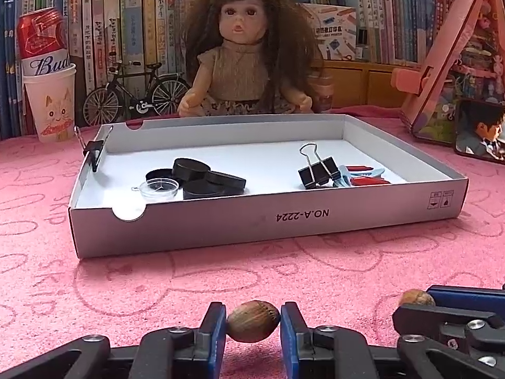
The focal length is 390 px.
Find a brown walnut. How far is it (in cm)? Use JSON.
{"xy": [253, 323], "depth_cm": 15.4}
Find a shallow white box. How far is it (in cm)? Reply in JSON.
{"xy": [259, 220], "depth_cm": 25.2}
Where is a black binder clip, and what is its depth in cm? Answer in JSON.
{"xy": [317, 173], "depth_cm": 34.5}
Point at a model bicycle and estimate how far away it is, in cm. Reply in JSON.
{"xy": [138, 92], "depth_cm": 56.7}
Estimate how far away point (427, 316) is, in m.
0.162
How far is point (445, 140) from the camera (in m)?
0.511
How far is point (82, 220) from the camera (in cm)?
22.0
